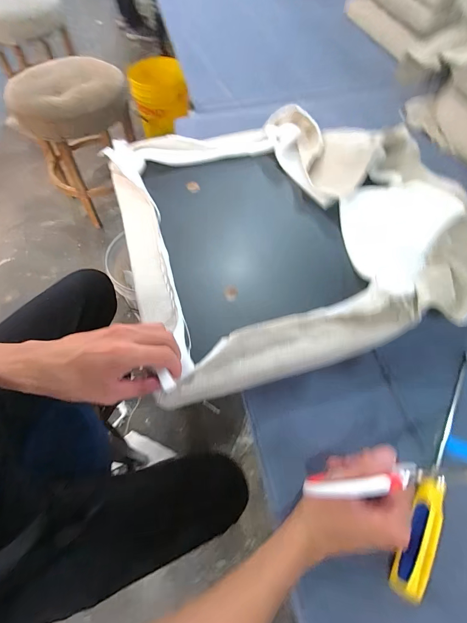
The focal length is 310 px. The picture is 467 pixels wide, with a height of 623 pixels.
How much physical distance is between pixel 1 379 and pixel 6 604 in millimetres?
279

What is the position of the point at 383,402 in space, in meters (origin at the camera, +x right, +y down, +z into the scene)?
(0.188, 0.114, 0.416)

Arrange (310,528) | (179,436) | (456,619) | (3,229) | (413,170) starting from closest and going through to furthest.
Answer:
(310,528) → (456,619) → (413,170) → (179,436) → (3,229)

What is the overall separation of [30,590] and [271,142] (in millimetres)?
724

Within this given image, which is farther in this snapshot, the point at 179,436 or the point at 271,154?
the point at 179,436

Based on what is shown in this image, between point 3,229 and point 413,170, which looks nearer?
point 413,170

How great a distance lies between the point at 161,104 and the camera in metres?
1.662

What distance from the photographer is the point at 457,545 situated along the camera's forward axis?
0.375 meters

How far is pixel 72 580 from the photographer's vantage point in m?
0.394

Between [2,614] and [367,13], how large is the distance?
151.9cm

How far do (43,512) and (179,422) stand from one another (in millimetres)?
749

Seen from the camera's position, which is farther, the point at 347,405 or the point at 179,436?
the point at 179,436

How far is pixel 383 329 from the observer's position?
398 mm

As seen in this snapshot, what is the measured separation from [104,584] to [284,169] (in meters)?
0.650

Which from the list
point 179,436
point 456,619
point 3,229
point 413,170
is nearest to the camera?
point 456,619

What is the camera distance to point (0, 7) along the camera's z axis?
154.6 cm

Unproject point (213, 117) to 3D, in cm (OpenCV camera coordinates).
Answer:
(-5.1, -47.9, 75.3)

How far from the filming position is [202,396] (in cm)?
37.7

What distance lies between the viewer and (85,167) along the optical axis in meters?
1.768

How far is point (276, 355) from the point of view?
38.0cm

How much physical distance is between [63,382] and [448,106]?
839 millimetres

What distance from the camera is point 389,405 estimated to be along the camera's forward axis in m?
0.414

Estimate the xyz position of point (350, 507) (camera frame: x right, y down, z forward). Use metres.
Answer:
(0.108, 0.182, 0.308)
